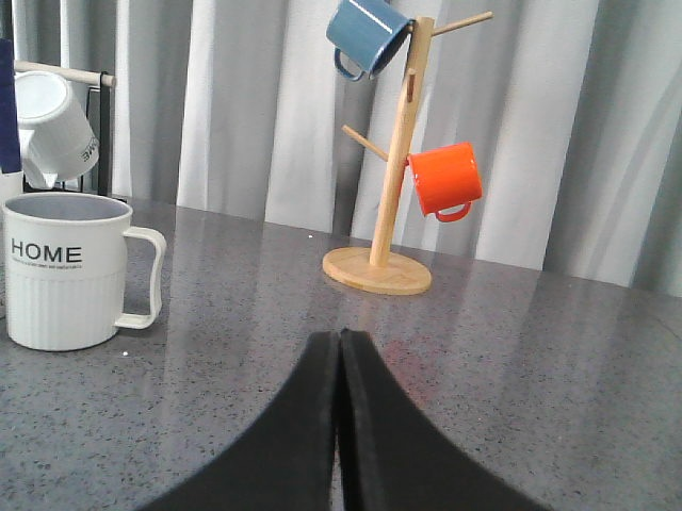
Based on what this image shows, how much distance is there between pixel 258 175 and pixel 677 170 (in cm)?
59.0

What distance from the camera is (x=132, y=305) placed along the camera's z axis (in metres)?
0.461

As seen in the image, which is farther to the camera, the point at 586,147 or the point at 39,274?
the point at 586,147

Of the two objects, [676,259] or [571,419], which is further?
[676,259]

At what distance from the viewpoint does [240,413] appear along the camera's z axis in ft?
1.108

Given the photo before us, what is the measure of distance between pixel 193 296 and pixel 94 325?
12.4 centimetres

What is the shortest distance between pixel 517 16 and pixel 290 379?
71.8 centimetres

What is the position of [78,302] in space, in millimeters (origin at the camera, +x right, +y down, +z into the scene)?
(-179, 41, 366)

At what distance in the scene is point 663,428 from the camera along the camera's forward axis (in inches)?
15.68

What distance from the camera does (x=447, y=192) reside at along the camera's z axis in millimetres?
568

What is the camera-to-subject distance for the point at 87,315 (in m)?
0.373

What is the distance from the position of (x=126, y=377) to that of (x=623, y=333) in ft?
1.653

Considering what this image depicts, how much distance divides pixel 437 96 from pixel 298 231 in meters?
0.267

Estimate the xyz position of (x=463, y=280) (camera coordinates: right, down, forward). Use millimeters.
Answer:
(158, 47, 661)

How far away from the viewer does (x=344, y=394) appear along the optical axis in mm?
95

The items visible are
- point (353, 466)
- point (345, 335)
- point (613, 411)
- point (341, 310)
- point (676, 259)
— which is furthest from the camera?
point (676, 259)

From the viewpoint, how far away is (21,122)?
53.9 centimetres

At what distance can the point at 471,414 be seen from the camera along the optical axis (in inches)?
14.79

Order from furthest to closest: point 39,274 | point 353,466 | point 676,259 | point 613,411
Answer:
point 676,259, point 613,411, point 39,274, point 353,466

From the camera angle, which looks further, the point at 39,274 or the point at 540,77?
the point at 540,77

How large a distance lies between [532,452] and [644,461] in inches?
3.13

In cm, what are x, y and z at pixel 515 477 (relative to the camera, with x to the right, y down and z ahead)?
(10.7, 14.1, 31.9)

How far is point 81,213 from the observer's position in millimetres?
409
